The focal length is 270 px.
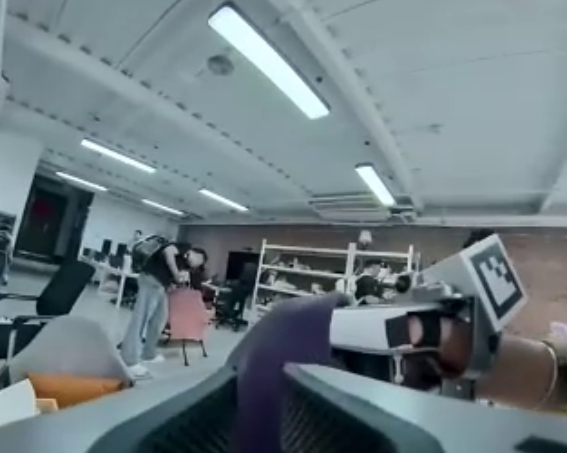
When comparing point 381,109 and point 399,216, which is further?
point 399,216

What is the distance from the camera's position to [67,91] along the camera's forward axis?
265.5 cm

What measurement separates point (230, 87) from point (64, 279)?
2330 mm

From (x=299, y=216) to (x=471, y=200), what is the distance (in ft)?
9.933

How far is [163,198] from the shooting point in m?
5.142

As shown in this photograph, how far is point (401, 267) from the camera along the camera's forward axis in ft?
13.988

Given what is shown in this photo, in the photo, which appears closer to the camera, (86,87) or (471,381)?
(471,381)

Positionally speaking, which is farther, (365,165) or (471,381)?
(365,165)

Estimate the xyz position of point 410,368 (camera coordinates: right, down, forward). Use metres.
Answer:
(0.106, 0.115, 0.202)

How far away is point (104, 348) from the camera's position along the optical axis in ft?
3.069

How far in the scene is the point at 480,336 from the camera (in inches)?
6.86

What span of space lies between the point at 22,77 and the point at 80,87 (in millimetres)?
853

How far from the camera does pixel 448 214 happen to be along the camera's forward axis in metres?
4.298

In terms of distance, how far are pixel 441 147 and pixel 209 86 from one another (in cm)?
268.3

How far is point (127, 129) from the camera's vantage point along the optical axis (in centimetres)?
355.6

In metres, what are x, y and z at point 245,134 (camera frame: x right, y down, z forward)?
(-0.488, -1.216, 3.500)

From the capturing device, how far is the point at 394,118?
2.696 m
